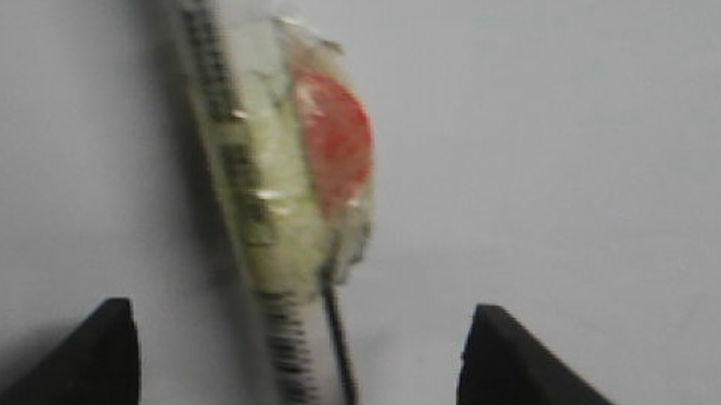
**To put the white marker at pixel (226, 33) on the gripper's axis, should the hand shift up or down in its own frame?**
up

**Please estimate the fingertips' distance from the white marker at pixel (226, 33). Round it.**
5 cm

